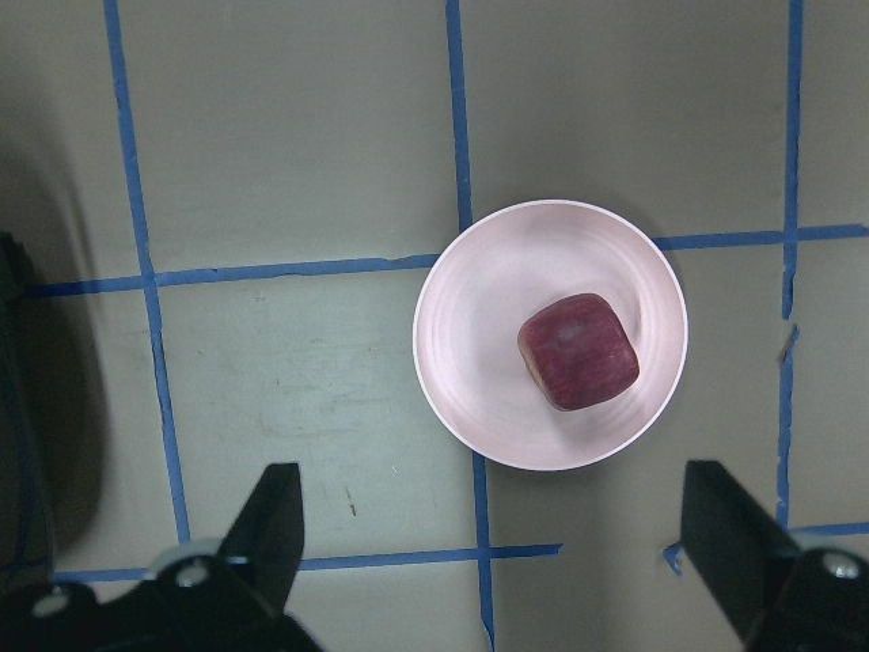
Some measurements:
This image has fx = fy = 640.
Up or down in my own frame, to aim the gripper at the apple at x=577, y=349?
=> Down.
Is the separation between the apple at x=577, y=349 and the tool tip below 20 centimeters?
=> No.
